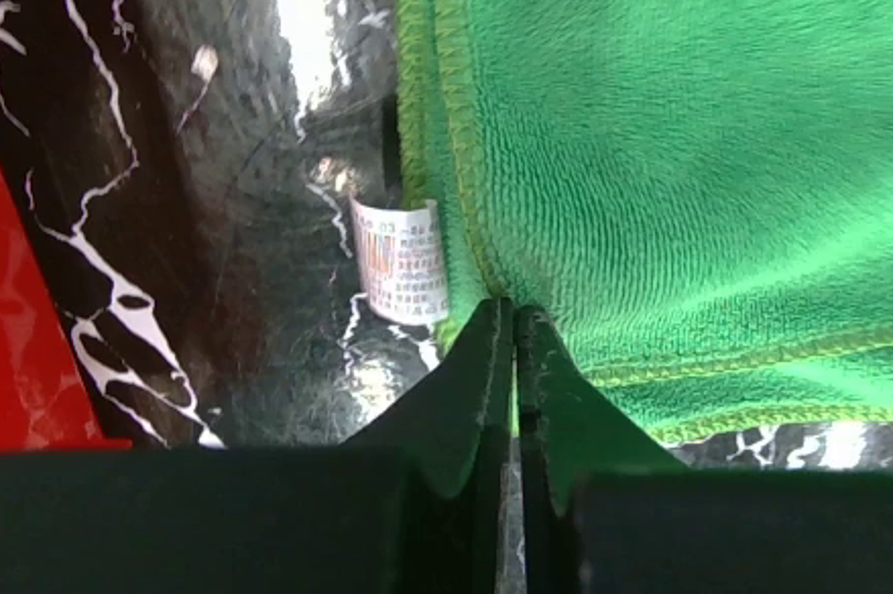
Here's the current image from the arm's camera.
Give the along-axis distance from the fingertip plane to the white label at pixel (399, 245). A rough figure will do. 2 cm
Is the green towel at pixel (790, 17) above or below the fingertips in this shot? above
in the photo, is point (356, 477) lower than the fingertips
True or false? true
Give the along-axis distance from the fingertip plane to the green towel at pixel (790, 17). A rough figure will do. 4 cm
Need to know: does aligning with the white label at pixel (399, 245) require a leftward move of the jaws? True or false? true
